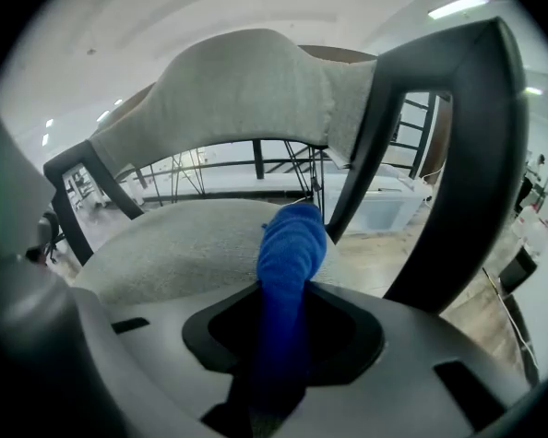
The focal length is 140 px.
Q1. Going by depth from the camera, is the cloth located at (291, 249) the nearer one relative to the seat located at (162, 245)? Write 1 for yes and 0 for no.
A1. 1

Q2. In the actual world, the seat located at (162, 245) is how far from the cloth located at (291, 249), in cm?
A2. 17.6 centimetres

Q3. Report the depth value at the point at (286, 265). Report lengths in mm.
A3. 99 millimetres

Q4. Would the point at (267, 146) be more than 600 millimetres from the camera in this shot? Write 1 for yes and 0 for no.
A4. 1

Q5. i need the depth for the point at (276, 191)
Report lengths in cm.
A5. 102.3 centimetres

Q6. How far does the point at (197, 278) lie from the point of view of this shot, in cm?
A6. 12.4 centimetres

